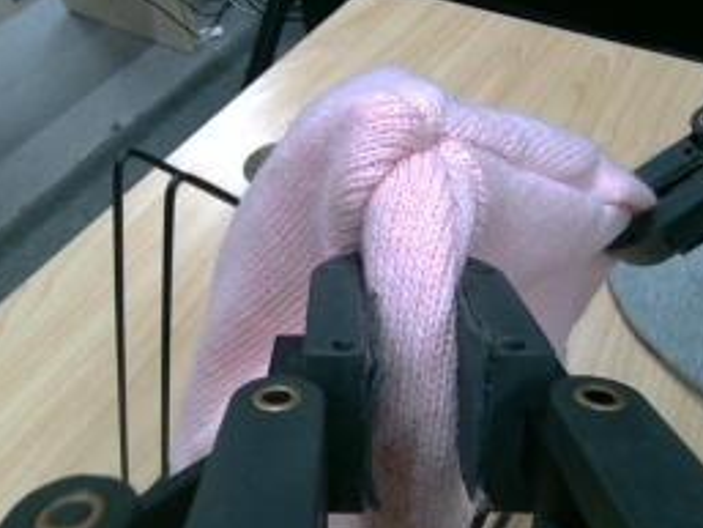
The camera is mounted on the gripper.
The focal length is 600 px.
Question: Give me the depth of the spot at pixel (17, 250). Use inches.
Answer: 48.2in, roughly.

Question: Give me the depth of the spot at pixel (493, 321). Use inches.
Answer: 3.3in, roughly.

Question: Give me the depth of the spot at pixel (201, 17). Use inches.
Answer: 66.1in, roughly.

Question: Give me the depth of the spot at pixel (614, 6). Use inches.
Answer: 48.2in, roughly.

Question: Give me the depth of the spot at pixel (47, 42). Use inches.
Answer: 66.7in, roughly.

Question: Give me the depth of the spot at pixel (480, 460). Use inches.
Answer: 3.1in, roughly.

